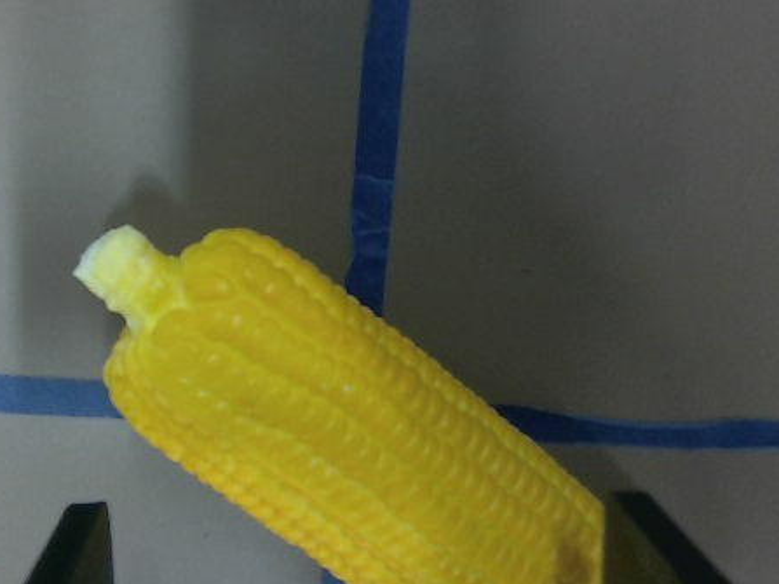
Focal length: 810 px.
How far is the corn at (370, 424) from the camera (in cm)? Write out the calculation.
True size ~ 4.9 cm
Endpoints: (283, 537), (425, 354)
Size in pixels = sqrt((425 - 283)**2 + (537 - 354)**2) = 232 px
Distance from the camera = focal length * true size / size in pixels = 810 * 4.9 / 232 = 17.1 cm
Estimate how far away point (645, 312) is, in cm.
21.0
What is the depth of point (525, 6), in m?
0.20
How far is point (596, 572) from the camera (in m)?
0.17
